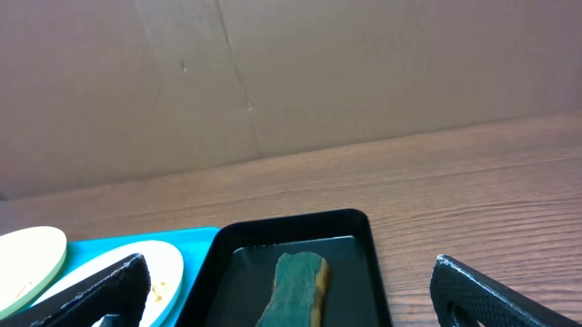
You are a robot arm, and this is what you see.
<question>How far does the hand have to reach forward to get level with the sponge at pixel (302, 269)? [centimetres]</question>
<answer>15.5 cm.</answer>
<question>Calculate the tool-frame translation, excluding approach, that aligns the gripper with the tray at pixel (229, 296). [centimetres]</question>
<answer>Aligning the claw with the tray at pixel (229, 296) in the end effector's frame takes 6.6 cm left and 19.7 cm down.</answer>
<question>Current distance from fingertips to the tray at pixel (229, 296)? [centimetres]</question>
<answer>Distance is 26.3 cm.</answer>
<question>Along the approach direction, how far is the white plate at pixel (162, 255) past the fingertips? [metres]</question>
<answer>Still 0.226 m.</answer>
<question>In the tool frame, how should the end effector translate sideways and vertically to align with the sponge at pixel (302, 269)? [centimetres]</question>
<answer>The sideways and vertical offset from the gripper's axis to the sponge at pixel (302, 269) is 1.3 cm right and 15.1 cm down.</answer>
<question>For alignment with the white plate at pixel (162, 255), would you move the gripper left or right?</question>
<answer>Should be left.</answer>
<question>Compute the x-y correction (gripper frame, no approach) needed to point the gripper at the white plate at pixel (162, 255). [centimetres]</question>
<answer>Move the gripper 16.7 cm left and 20.0 cm down.</answer>
